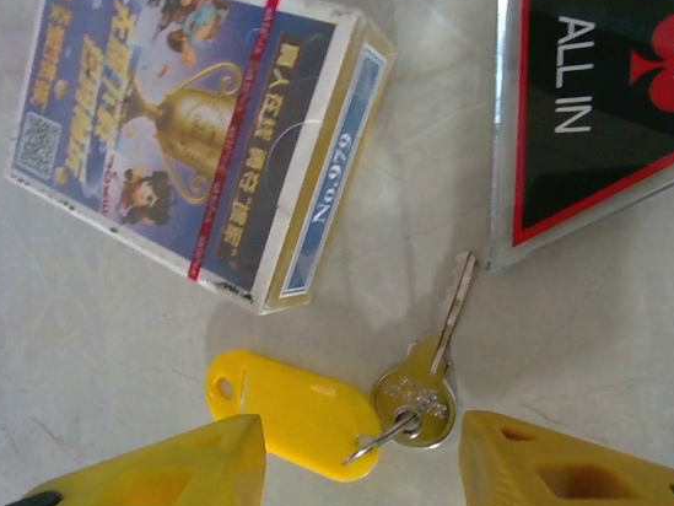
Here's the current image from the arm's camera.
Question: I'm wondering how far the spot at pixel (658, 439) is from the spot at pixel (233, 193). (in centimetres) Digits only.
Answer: 9.0

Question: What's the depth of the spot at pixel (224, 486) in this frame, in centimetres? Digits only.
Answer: 6.8

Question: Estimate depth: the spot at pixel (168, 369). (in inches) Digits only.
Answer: 5.2

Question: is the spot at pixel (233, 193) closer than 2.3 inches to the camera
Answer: No.

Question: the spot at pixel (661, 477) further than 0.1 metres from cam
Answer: No.

